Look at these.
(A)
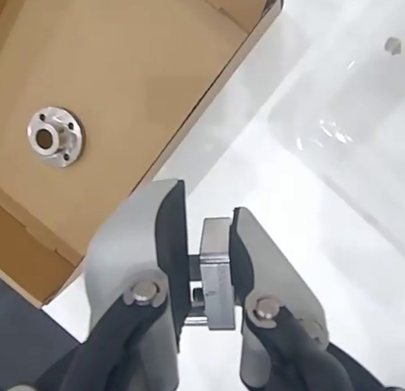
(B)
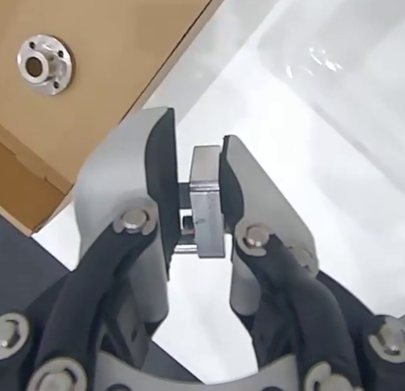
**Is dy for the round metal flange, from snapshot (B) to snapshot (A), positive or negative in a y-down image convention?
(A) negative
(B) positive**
(B)

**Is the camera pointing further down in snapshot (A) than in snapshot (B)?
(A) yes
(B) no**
(B)

